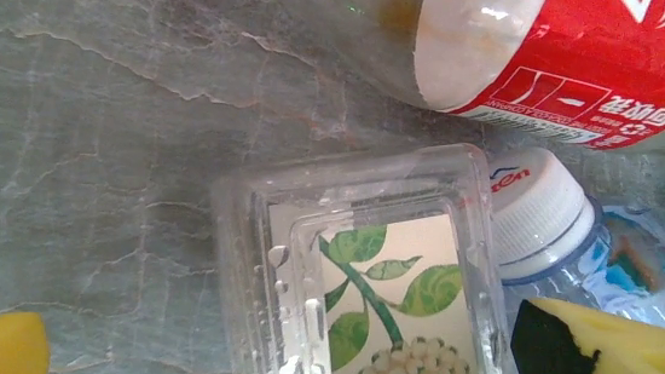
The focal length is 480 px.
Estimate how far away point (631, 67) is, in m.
0.096
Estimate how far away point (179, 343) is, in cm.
13.6
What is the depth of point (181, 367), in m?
0.136
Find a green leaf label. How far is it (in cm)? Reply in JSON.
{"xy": [435, 287], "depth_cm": 8.7}
